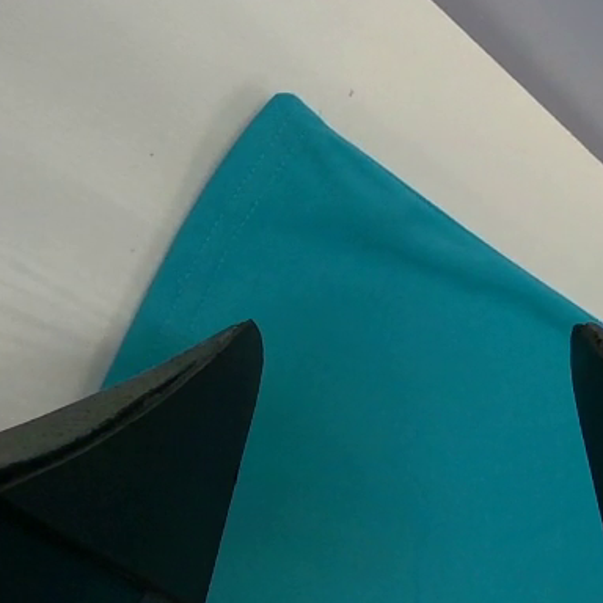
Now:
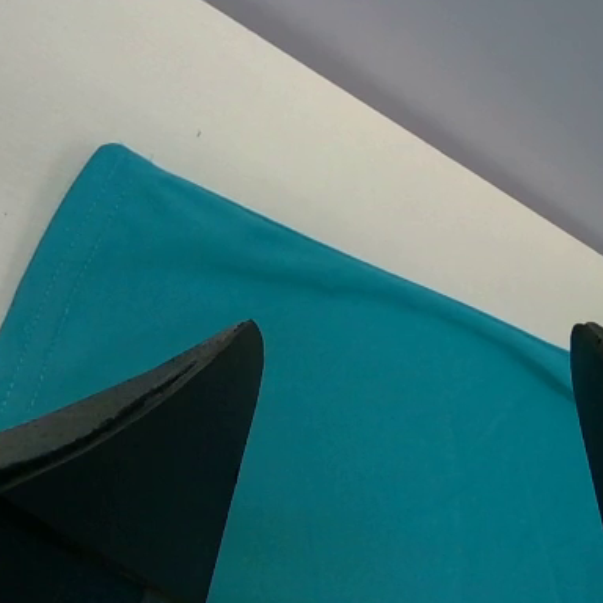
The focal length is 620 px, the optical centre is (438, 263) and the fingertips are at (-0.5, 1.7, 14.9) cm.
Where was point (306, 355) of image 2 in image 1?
[442, 353]
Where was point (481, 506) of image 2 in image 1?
[583, 538]
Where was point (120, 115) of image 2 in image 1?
[286, 65]
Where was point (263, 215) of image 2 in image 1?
[420, 194]
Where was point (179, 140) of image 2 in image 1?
[337, 98]
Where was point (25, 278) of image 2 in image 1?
[185, 226]
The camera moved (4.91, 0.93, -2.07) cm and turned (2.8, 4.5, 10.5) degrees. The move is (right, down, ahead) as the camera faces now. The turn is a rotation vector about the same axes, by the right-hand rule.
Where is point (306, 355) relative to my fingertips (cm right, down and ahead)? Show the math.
Match in image 1: (442, 353)
Lens distortion: small
With the camera's turn undone = (442, 353) rotated by (-2.8, -4.5, -10.5) degrees = (413, 386)
Disparity in x = 413 - 306 = 107 px
Pixels from centre = 413 - 438 = -25 px
Depth = (focal length * move right - pixels from centre * move ahead) / disparity = (620 * 4.91 - (-25) * (-2.07)) / 107 = (3044.2 - 51.75) / 107 = 2992.45 / 107 = 28.0 cm
Right of the camera = (x - centre x) * depth / focal length = (306 - 438) * 28.0 / 620 = -6.0 cm
Down from the camera = (y - centre y) * depth / focal length = (355 - 263) * 28.0 / 620 = 4.2 cm
From the fingertips = (right, down, depth) - fingertips = (-6.0, 4.2, 28.0) - (-0.5, 1.7, 14.9) = (-5.5, 2.5, 13.1) cm
Between the fingers? no
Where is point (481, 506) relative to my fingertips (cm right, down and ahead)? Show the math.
Match in image 1: (583, 538)
Lens distortion: small
With the camera's turn undone = (583, 538) rotated by (-2.8, -4.5, -10.5) degrees = (586, 542)
Disparity in x = 586 - 481 = 105 px
Pixels from centre = 586 - 438 = 148 px
Depth = (focal length * move right - pixels from centre * move ahead) / disparity = (620 * 4.91 - 148 * (-2.07)) / 105 = (3044.2 - (-306.36)) / 105 = 3350.56 / 105 = 31.9 cm
Right of the camera = (x - centre x) * depth / focal length = (481 - 438) * 31.9 / 620 = 2.2 cm
Down from the camera = (y - centre y) * depth / focal length = (506 - 263) * 31.9 / 620 = 12.5 cm
From the fingertips = (right, down, depth) - fingertips = (2.2, 12.5, 31.9) - (-0.5, 1.7, 14.9) = (2.7, 10.8, 17.0) cm
Between the fingers? no
